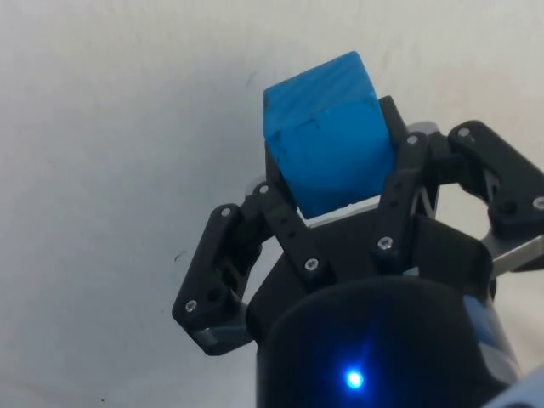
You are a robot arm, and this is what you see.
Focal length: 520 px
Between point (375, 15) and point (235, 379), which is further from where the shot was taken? point (235, 379)
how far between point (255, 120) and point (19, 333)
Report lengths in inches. 12.7
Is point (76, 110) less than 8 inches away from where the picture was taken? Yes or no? no
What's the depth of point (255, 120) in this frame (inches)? 15.7
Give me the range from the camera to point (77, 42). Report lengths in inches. 14.6
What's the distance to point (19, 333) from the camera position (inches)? 20.2
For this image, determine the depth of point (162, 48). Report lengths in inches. 14.7
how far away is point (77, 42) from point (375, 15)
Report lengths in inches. 8.3
